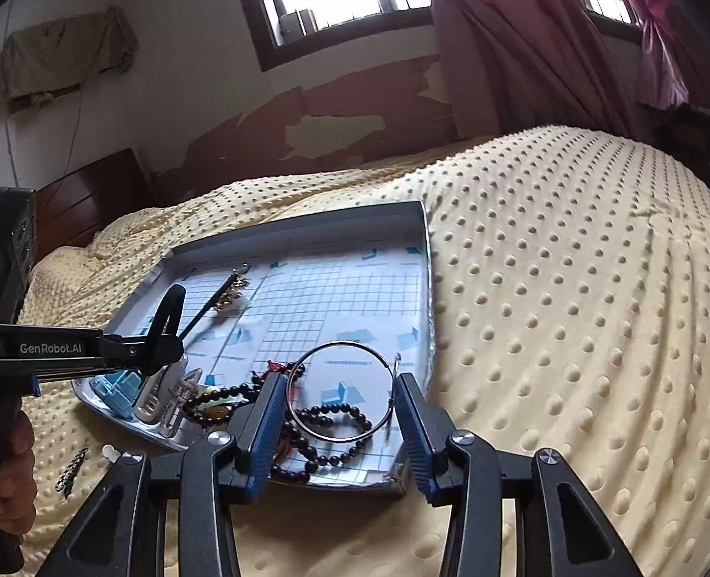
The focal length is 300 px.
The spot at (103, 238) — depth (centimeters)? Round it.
71cm
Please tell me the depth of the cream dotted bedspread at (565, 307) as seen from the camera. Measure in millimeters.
162mm
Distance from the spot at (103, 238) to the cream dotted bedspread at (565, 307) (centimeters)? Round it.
111cm
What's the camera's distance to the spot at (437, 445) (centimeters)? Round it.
7cm
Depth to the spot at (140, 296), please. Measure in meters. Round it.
0.32m
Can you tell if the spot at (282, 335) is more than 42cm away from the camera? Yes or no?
no
